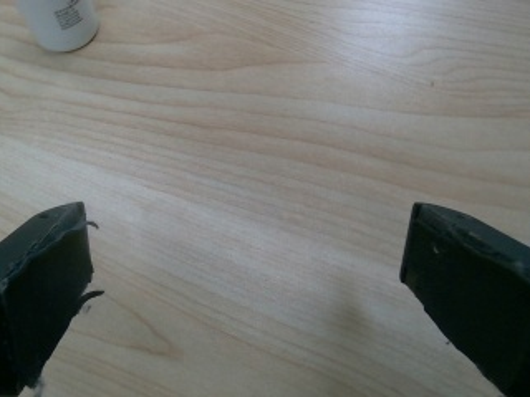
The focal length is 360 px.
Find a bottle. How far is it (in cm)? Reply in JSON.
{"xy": [62, 20], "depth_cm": 15.2}
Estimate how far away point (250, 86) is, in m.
0.15
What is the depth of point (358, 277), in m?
0.12
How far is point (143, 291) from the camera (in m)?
0.12
